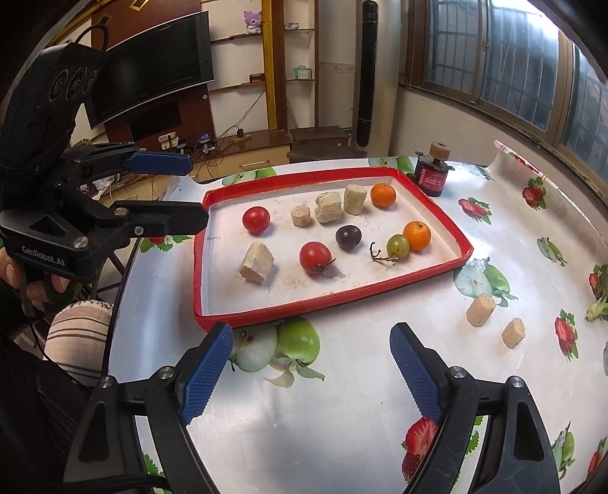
**In the real world, how wide is the red tomato at (256, 218)? Reply in plain English.**
The span of the red tomato at (256, 218) from edge to edge is 3.2 cm.

**Does the red tomato at (256, 218) or the red-rimmed white tray sit farther from the camera? Reply in plain English.**
Between the red-rimmed white tray and the red tomato at (256, 218), the one that lies farther from the camera is the red tomato.

